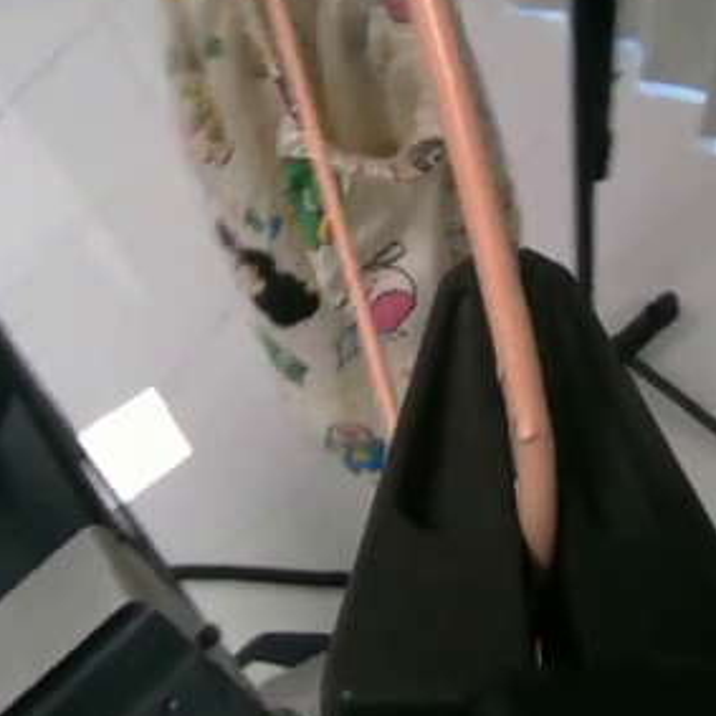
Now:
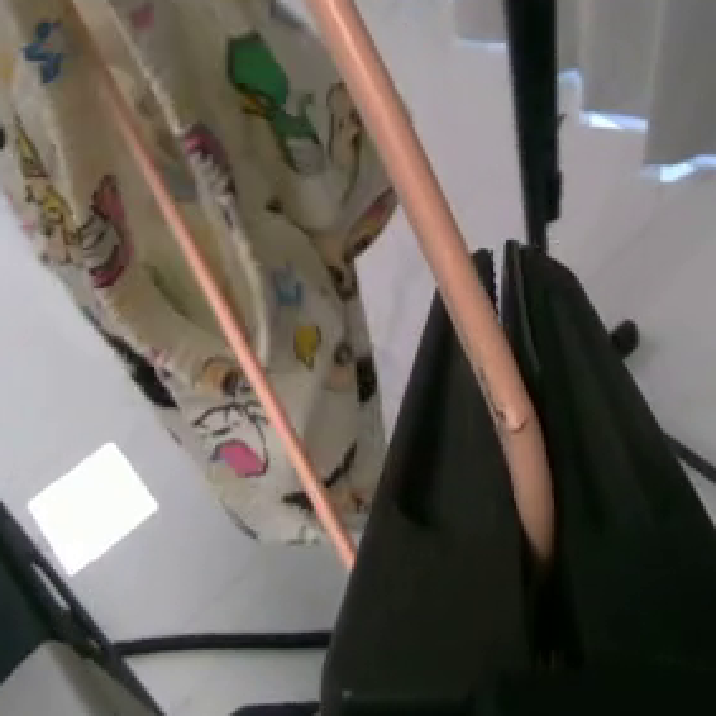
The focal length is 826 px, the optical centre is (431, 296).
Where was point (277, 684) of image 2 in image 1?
[299, 615]
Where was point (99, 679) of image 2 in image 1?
[135, 563]
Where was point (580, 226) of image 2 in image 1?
[631, 191]
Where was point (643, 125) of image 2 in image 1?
[702, 97]
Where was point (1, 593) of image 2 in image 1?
[49, 480]
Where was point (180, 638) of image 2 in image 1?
[209, 568]
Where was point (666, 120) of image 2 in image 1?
out of view
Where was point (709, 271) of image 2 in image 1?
out of view
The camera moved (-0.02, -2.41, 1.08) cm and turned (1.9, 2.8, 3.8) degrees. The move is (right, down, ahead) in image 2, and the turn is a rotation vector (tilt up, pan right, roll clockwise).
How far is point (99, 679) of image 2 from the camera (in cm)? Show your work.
Same point in image 1: (135, 563)
Lens distortion: small
Corrected for the turn = (135, 563) rotated by (-1.9, -2.8, -3.8) degrees = (105, 620)
Shift in y = 620 - 679 = -59 px
Pixels from centre = 620 - 296 = 324 px
Depth = (focal length × move down - pixels from centre × move ahead) / shift = (826 × (-2.41) - 324 × 1.08) / (-59) = (-1990.66 - 349.92) / (-59) = -2340.58 / (-59) = 39.7 cm
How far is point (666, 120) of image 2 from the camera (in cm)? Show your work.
Same point in image 1: out of view, so can't triangulate
Depth by eye ≈ 149.0 cm
